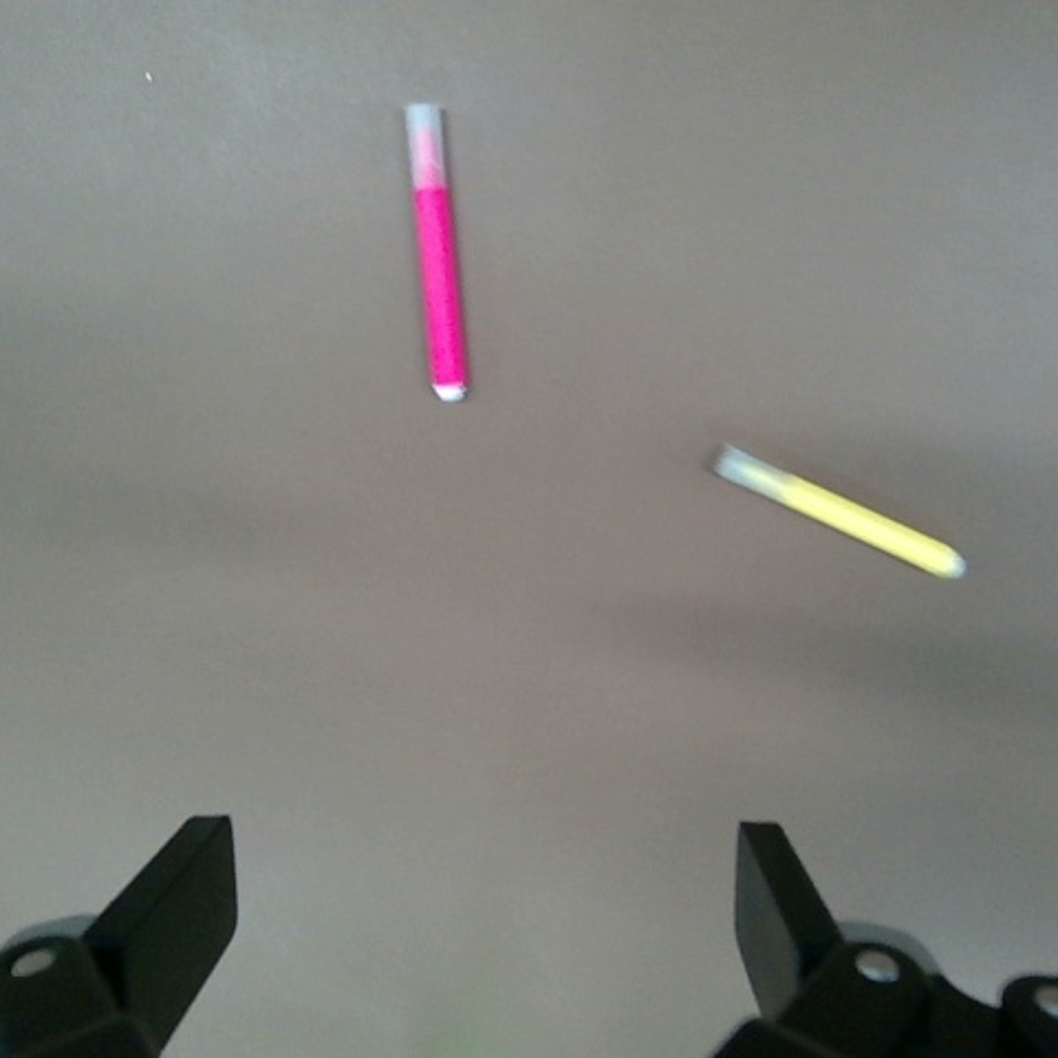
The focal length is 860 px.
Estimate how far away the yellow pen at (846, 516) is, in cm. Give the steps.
Actual span ≈ 14.0 cm
Edges: (717, 457), (963, 570)
Span in the image = √((963 - 717)² + (570 - 457)²) = 271 px
Distance from the camera = focal length × actual span / span in the image = 860 × 14.0 / 271 = 44.4 cm
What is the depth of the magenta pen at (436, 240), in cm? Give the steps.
Actual span ≈ 13.4 cm
Edges: (424, 103), (450, 400)
Span in the image = √((450 - 424)² + (400 - 103)²) = 298 px
Distance from the camera = focal length × actual span / span in the image = 860 × 13.4 / 298 = 38.7 cm
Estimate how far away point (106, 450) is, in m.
0.443
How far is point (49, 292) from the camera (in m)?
0.420
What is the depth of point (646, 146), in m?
0.383
